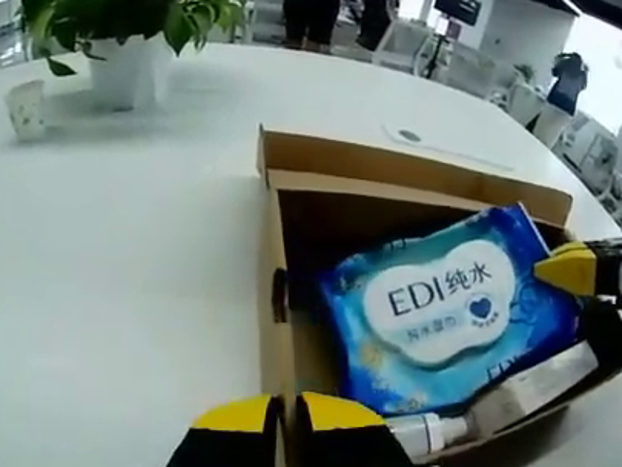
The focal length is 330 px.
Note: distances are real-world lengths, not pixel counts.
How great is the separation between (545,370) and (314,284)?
0.582ft

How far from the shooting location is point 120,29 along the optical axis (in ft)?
1.02

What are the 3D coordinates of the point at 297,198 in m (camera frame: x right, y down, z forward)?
(-0.008, -0.021, 0.192)

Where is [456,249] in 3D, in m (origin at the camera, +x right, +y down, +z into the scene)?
(0.102, 0.010, 0.211)

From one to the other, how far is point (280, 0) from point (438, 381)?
128.96 inches

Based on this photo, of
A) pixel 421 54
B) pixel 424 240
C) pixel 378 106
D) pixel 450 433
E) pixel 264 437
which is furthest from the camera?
pixel 421 54

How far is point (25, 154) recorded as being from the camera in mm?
319

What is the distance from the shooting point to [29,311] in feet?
0.59

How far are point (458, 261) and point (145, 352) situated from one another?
221 millimetres

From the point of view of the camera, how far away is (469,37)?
197.05 inches

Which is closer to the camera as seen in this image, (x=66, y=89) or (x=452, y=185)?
(x=452, y=185)

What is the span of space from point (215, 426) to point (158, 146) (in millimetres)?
374

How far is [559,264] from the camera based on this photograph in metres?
0.17

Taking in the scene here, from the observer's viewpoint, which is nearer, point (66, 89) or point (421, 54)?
point (66, 89)

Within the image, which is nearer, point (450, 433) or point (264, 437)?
point (264, 437)

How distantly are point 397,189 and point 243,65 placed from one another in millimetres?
559

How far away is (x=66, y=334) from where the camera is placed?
7.02 inches

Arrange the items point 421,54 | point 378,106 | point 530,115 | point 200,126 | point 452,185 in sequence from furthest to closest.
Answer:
point 530,115 → point 421,54 → point 378,106 → point 200,126 → point 452,185

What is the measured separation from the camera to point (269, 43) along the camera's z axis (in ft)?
8.92

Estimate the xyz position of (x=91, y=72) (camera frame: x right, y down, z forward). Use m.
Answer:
(-0.340, -0.262, 0.381)

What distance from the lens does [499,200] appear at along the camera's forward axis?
35.9 cm

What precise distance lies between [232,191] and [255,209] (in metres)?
0.04

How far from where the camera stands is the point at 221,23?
445 millimetres
